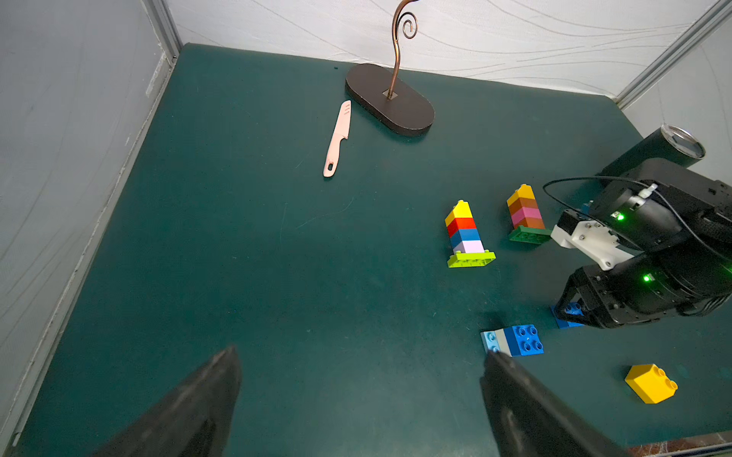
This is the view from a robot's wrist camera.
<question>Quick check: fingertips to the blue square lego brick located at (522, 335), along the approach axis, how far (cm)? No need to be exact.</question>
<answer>Approx. 16 centimetres.</answer>
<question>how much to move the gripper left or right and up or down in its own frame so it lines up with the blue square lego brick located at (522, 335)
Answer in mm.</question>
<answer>You'd move 200 millimetres right and 174 millimetres down.</answer>
